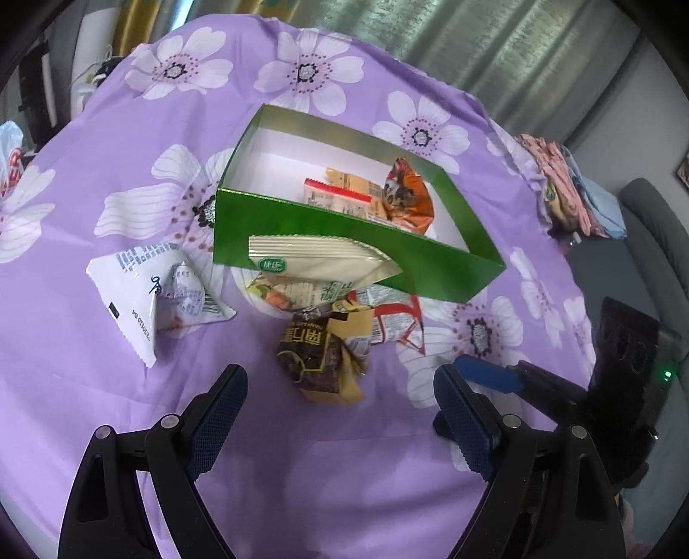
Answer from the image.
- For point column 188, row 213 and point column 535, row 437, how much farther from the camera is the first?
Options: 0.28 metres | 0.14 metres
- 0.14 metres
- Estimate the extra distance from the camera to point column 311, row 163 compared with point column 412, row 412.
Options: 0.08 metres | 0.14 metres
- 0.14 metres
- I need to know: is point column 517, row 314 over 0.2 metres from the camera?
Options: Yes | No
- Yes
- Give me the depth of point column 405, row 174.
Options: 0.49 metres | 0.24 metres
- 0.24 metres
- how about point column 183, row 221, is it farther than 0.1 metres from the camera
Options: No | Yes
- Yes
- What's the 3D distance point column 188, row 213 to point column 183, row 221? [metres] Round it.
- 0.01 metres
- How far are point column 517, row 314 and point column 405, row 174 from each other?
Options: 0.54 metres | 0.27 metres
- 0.27 metres
